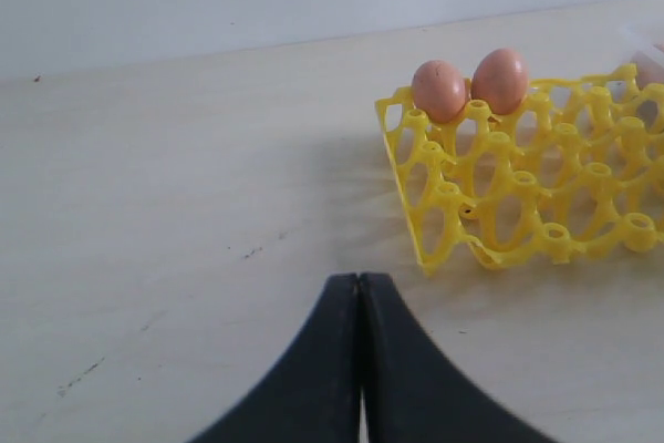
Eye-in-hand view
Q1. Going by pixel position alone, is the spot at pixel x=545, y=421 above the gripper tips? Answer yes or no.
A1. No.

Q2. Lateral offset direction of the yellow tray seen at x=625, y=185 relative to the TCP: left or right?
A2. Right!

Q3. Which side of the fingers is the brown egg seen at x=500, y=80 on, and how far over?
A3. My estimate is 111 millimeters right.

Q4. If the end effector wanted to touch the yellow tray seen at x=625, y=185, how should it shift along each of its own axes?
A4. The gripper should go 177 millimeters right, 64 millimeters down and 231 millimeters forward.

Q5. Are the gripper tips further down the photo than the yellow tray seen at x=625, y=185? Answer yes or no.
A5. Yes.

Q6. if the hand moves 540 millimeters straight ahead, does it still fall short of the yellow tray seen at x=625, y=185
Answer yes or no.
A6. No.

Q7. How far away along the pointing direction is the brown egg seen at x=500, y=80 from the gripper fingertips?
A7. Something like 311 millimeters.

